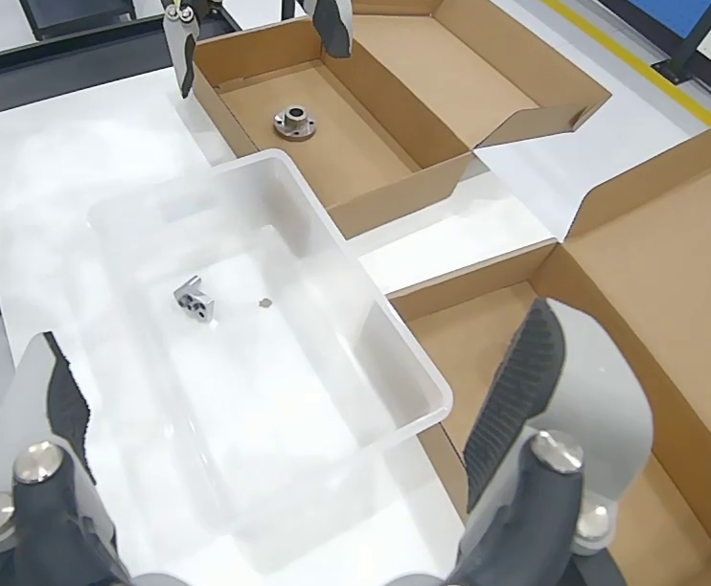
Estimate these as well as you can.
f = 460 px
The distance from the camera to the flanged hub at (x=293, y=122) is 58.2 centimeters.
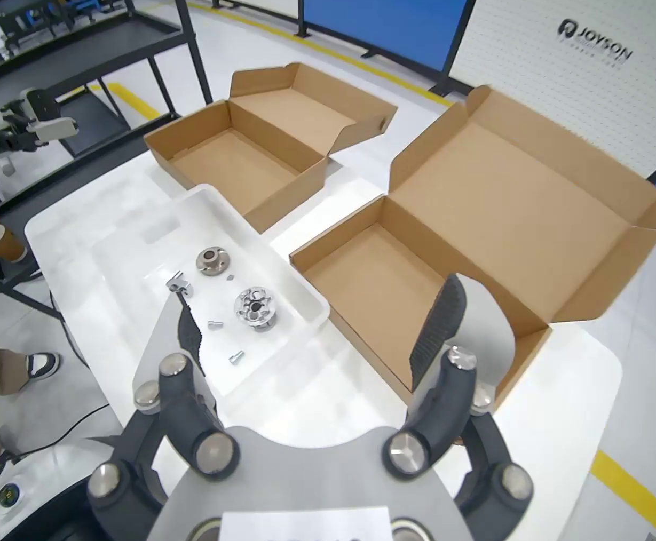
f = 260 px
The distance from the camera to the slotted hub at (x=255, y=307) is 35.9 centimeters.
